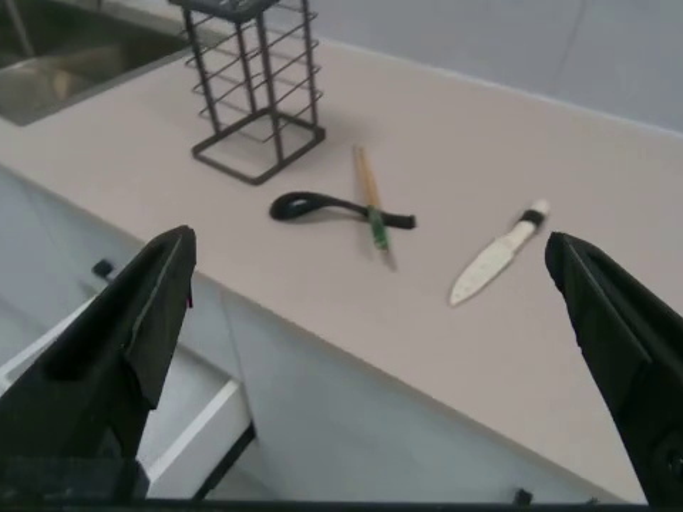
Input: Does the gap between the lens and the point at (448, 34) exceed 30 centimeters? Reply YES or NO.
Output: YES
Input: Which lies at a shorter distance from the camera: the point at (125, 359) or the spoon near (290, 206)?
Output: the point at (125, 359)
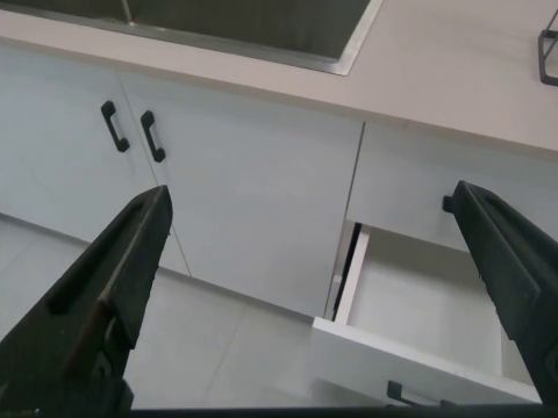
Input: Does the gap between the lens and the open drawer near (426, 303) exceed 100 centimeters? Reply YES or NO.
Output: NO
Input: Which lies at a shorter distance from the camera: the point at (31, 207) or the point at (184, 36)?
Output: the point at (184, 36)
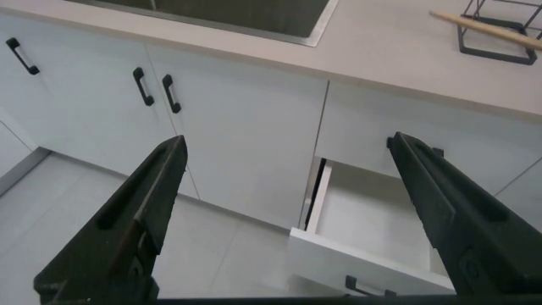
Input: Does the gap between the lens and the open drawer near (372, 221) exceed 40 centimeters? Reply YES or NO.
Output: YES
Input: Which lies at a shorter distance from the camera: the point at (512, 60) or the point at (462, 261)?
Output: the point at (462, 261)
